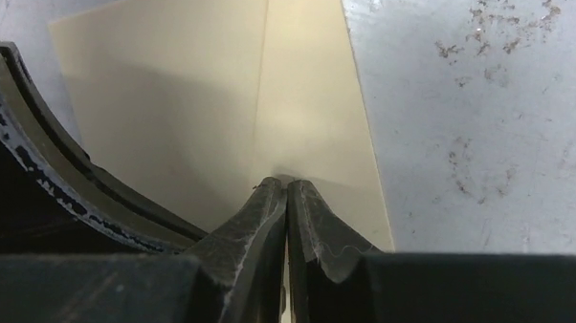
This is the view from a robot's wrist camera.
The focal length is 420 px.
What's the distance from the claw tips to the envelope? 52mm.
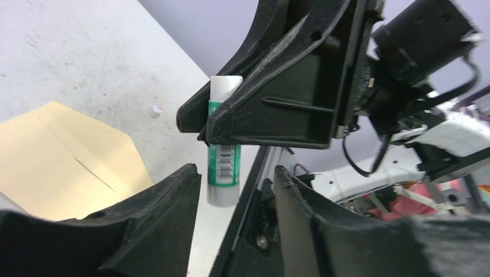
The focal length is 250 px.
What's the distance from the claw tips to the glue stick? 16mm.
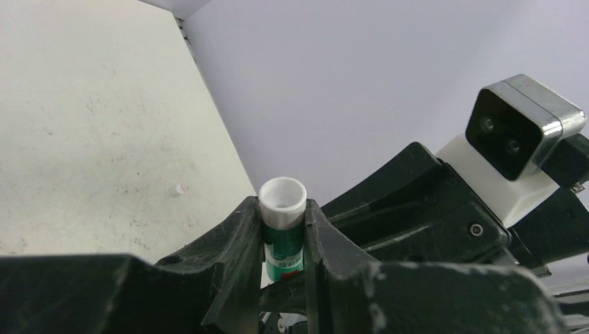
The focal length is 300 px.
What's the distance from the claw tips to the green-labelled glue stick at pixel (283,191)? 23mm.
